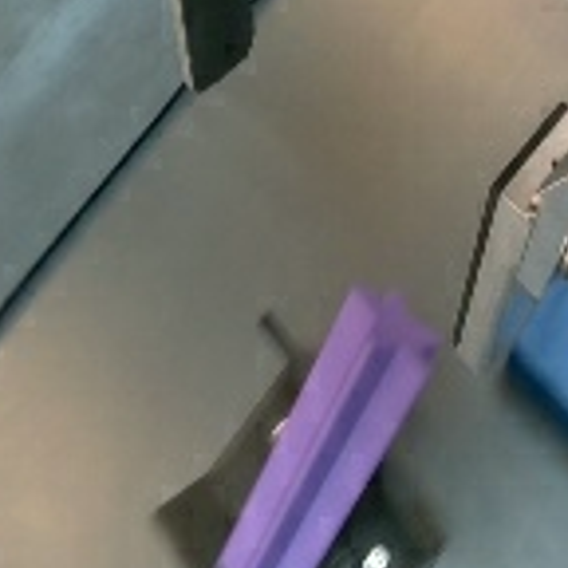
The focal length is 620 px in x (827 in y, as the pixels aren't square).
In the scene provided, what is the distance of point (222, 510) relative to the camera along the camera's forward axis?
35.6 centimetres

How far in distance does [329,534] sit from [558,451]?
139 millimetres

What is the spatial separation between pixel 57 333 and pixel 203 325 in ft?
0.344

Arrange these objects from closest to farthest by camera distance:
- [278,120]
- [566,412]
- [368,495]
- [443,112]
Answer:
1. [566,412]
2. [368,495]
3. [443,112]
4. [278,120]

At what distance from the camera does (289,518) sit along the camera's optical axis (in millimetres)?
287

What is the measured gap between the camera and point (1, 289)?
427mm

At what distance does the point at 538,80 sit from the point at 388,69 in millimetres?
95

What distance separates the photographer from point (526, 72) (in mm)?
384

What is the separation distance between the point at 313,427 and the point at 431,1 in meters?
0.249

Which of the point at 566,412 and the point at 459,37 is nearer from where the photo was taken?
the point at 566,412

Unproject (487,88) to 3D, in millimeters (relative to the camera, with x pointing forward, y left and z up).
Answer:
(388, -130, 94)

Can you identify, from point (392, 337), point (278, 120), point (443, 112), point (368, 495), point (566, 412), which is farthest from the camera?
point (278, 120)

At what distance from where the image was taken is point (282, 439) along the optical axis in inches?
11.55

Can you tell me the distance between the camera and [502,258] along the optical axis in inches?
4.61

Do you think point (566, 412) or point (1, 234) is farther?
point (1, 234)

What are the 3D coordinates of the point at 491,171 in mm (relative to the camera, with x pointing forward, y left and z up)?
(376, -128, 52)

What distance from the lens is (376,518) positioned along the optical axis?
1.109ft

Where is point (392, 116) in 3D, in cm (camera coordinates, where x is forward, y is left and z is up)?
(40.0, -7.1, 8.2)

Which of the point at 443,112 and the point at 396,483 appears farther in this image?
the point at 443,112

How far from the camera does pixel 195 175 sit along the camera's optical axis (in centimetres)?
42.4

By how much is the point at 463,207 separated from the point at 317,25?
0.142 meters

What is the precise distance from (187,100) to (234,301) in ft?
0.395

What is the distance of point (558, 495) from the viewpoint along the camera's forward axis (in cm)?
32.5
